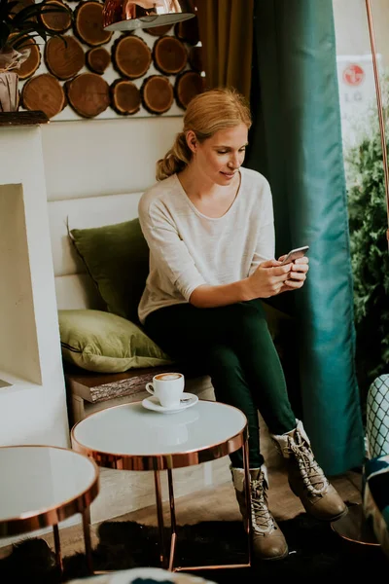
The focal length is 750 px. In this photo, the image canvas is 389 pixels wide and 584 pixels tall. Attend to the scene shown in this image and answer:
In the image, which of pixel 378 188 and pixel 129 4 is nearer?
pixel 129 4

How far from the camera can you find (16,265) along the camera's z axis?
2.27m

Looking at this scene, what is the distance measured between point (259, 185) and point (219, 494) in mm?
1010

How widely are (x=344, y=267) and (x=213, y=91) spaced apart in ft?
2.30

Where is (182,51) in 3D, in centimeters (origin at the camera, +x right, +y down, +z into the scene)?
(-5, -97, 303)

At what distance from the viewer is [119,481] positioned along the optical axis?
2301mm

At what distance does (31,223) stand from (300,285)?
31.7 inches

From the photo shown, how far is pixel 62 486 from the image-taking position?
147 cm

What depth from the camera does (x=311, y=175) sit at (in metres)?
2.40

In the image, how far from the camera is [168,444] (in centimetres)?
164

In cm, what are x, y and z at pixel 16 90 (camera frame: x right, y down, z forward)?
(-51, -58, 214)

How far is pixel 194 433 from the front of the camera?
169 centimetres

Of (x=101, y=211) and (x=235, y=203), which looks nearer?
(x=235, y=203)

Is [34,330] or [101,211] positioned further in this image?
[101,211]

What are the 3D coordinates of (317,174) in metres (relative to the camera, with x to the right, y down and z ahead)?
(0.39, -0.37, 2.39)

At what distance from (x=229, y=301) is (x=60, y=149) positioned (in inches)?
39.1

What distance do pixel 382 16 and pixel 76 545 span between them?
1945 mm

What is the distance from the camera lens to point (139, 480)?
2340 mm

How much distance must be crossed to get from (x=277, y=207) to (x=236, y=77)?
518mm

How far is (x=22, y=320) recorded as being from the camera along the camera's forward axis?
2301 millimetres

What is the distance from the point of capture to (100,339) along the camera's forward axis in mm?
2307

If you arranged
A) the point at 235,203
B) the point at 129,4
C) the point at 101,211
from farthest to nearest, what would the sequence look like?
the point at 101,211, the point at 235,203, the point at 129,4

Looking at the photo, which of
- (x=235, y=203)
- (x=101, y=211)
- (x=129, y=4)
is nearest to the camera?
(x=129, y=4)
